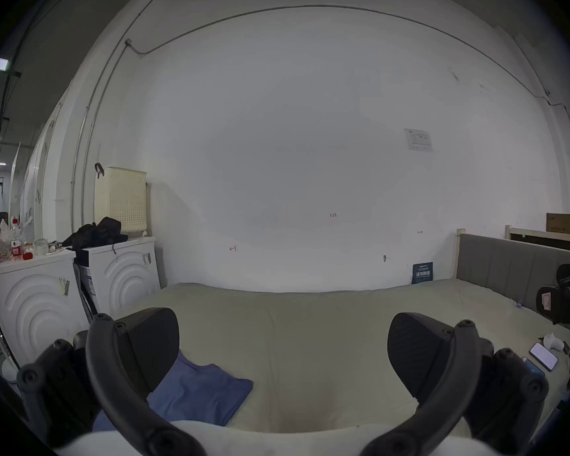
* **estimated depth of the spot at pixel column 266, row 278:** 1.148 metres
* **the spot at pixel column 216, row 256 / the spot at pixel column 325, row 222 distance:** 0.743 metres
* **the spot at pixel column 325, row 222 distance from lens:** 1.090 metres
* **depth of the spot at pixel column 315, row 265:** 1.107 metres
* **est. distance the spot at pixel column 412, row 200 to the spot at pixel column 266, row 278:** 1.072 metres
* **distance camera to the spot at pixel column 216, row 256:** 1.188 metres
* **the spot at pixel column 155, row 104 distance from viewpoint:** 1.201 metres
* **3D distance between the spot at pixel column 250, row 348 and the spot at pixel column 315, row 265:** 0.666 metres
